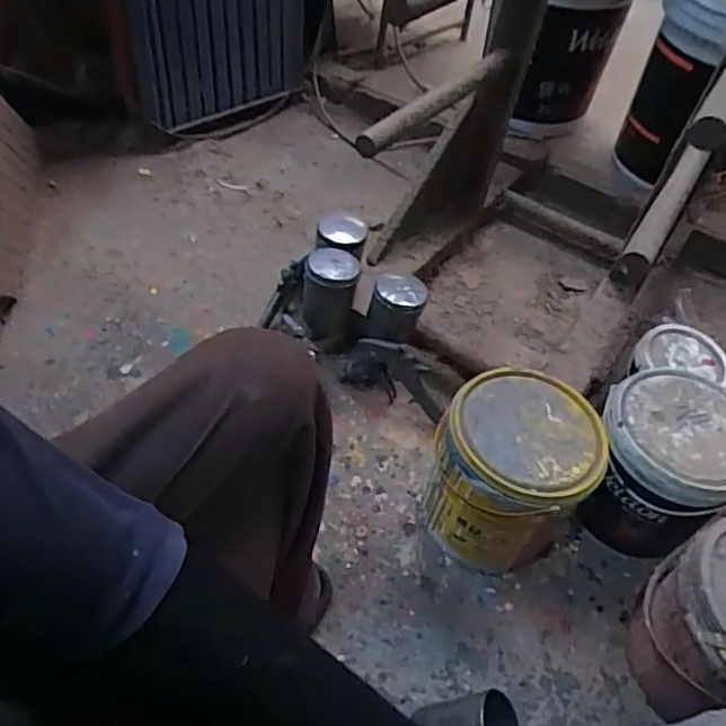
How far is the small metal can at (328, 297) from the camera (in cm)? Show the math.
Edges: (338, 249), (314, 344)
Real size ≈ 14.7 cm
Size in the image = √((338 − 314)² + (344 − 249)²) = 98 px
Focal length ≈ 630 px
Distance from the camera = focal length × real size ÷ size in the image = 630 × 14.7 ÷ 98 = 94.5 cm
